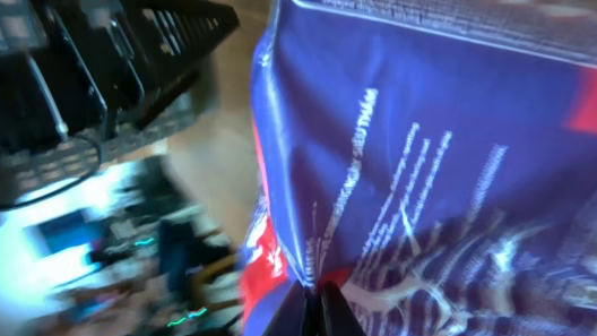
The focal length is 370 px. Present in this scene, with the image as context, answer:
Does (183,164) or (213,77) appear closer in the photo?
(213,77)

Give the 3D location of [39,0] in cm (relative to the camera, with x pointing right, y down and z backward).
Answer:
(-15.1, -9.7, -21.7)

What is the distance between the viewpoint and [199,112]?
516 mm

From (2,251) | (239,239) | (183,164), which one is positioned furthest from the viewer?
(2,251)

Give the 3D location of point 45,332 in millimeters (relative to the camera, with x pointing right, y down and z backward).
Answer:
(-1901, 1236, -2827)

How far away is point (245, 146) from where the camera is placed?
0.478 metres

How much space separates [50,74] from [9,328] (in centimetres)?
351.0

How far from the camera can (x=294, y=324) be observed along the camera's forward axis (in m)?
0.069

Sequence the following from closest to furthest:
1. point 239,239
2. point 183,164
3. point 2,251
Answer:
point 239,239 < point 183,164 < point 2,251

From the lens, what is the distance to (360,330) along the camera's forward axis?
66 mm

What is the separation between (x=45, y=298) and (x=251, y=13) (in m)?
3.362

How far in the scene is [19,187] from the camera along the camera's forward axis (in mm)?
376

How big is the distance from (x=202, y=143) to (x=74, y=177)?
0.725 feet

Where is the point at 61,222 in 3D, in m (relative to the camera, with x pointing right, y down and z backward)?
(-1.745, 0.400, -2.764)

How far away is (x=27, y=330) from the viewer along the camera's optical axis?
2864 mm

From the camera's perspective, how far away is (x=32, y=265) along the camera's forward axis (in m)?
2.840

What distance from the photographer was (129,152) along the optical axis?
0.459 metres

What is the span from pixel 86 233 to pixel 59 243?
19.1 cm

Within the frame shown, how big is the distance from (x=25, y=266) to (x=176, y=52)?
132.75 inches

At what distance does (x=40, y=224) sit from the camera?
2731mm

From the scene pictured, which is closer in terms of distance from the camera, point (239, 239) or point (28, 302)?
point (239, 239)

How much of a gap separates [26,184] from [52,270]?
3090mm

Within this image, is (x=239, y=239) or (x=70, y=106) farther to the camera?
(x=239, y=239)
